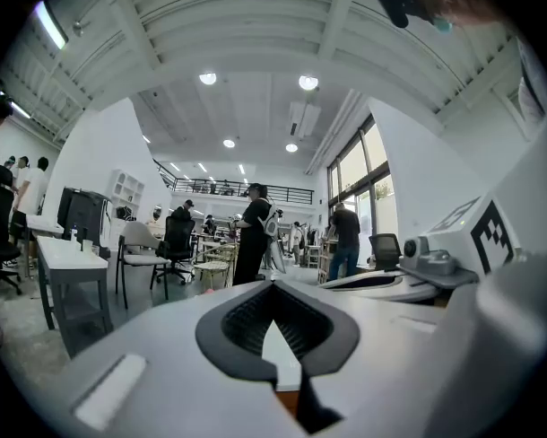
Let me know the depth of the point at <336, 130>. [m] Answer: 3.91 metres
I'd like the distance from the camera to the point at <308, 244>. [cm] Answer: 514 centimetres
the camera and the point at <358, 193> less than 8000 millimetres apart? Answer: Yes
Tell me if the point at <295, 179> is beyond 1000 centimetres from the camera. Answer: No
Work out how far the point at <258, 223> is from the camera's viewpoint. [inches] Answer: 57 inches
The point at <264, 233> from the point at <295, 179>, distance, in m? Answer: 5.84 metres
